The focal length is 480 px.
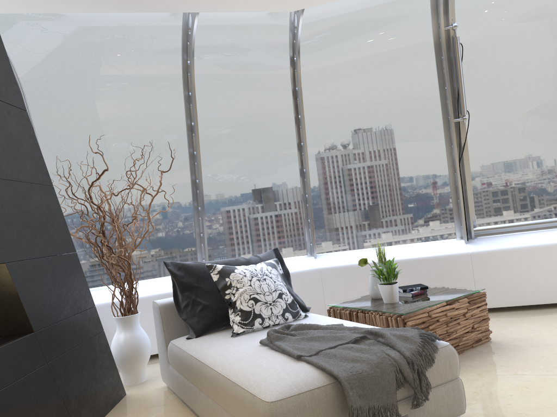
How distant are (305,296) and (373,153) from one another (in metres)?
1.73

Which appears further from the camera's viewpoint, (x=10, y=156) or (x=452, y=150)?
(x=452, y=150)

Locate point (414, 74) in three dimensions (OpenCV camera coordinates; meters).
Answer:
(1.41, -1.38, 4.98)

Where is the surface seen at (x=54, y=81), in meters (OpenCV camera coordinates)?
(-2.10, -1.19, 4.52)

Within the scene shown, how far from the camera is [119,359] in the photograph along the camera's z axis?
12.9 feet

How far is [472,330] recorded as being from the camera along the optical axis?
3771 mm

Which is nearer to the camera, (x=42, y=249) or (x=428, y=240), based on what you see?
(x=42, y=249)

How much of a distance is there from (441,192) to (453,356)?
9.79 feet

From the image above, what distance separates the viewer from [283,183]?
18.0ft

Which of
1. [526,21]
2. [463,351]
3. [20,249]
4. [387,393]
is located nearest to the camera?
[387,393]

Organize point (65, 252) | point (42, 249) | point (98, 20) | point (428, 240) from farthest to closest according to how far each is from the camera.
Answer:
point (428, 240) → point (98, 20) → point (65, 252) → point (42, 249)

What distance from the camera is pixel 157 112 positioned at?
4880mm

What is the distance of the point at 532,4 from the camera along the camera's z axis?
14.9ft

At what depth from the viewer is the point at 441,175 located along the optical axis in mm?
5215

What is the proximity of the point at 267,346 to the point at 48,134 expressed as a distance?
316cm

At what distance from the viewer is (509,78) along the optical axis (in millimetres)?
4800

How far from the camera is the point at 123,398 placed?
145 inches

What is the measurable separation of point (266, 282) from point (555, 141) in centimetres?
342

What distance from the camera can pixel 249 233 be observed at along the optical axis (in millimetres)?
5494

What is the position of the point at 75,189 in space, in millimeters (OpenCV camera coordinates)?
(-2018, -187, 4805)

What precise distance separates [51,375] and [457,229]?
166 inches

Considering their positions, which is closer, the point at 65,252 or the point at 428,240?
the point at 65,252

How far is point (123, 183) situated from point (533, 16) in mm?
4324
